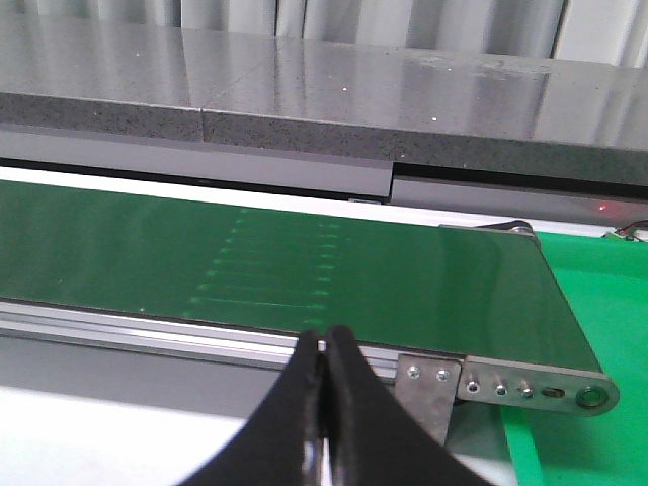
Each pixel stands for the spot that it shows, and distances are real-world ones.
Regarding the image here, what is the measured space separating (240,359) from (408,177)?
14.34 inches

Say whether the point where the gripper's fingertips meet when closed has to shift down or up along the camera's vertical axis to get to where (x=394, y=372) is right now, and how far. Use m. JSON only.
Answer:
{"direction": "down", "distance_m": 0.047}

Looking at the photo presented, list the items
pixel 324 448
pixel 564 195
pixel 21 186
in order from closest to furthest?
pixel 324 448, pixel 21 186, pixel 564 195

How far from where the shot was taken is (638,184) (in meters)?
0.542

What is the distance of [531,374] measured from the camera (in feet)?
0.866

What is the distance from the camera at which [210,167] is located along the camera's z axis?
1.958 ft

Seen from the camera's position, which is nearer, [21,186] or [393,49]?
[21,186]

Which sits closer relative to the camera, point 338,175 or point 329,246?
point 329,246

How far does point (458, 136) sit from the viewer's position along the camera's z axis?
1.765 ft

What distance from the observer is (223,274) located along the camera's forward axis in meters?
0.323

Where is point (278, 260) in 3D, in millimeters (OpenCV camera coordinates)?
(-29, 20, 341)

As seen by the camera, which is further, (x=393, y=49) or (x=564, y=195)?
(x=393, y=49)

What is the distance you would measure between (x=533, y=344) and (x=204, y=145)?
0.425 meters

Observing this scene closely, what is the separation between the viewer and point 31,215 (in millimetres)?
375

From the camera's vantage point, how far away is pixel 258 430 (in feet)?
0.242

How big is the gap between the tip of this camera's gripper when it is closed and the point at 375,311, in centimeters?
18.5

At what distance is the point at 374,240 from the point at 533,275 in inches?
4.42

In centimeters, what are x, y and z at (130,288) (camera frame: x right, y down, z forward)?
(-11.6, 3.4, 30.5)

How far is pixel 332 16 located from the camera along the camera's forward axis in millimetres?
1089

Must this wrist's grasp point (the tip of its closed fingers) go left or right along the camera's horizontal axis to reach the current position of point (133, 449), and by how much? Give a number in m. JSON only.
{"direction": "left", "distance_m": 0.110}

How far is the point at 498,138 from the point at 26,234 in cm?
44.8

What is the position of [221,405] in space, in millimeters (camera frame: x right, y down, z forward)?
(-64, 111, 320)

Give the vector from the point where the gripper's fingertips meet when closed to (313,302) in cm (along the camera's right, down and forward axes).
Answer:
(-0.7, 1.1, 18.7)

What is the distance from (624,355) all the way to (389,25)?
0.883 metres

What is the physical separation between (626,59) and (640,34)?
0.168 ft

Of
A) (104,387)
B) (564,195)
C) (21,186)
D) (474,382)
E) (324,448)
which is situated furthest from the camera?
(564,195)

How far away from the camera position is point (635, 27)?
3.352 ft
